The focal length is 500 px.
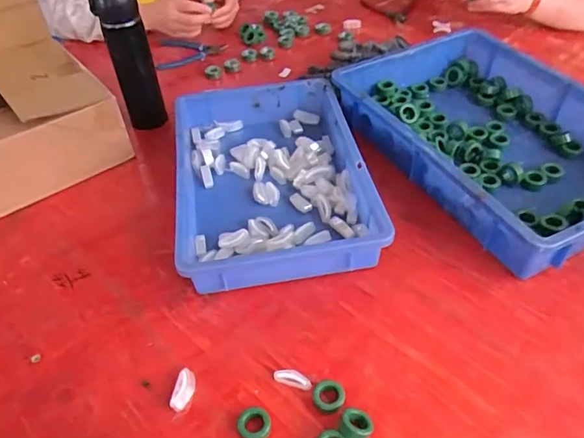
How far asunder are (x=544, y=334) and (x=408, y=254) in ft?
0.558

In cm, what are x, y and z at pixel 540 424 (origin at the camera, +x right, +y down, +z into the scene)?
(23.0, 19.1, 45.3)

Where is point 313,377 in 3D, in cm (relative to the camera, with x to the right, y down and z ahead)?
(2.2, 16.1, 49.6)

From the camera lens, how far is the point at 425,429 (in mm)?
460

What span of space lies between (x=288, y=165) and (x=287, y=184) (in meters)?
0.028

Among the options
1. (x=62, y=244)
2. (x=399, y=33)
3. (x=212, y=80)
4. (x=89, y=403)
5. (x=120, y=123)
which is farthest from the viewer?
(x=399, y=33)

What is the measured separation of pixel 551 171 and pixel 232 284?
18.22 inches

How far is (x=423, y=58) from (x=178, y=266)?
1.906ft

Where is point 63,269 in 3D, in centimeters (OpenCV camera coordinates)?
(-28.2, 6.3, 61.2)

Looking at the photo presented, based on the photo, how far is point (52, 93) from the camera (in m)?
0.734

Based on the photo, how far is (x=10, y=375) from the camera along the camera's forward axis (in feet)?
1.692

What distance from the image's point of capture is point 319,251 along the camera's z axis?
54.3 centimetres

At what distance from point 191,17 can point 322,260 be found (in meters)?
0.664

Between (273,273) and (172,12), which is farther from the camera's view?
(172,12)

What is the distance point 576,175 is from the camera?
0.693m

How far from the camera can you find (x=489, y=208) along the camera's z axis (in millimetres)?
567

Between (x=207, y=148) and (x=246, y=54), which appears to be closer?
(x=207, y=148)

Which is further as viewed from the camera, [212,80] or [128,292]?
[212,80]

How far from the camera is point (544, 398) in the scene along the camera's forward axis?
1.549 feet

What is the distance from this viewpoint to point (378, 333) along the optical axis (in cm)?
53.7

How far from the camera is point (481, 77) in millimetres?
871

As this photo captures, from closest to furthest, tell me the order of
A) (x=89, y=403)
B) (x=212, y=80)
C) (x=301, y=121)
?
(x=89, y=403) → (x=301, y=121) → (x=212, y=80)

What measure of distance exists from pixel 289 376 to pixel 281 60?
70.1 cm
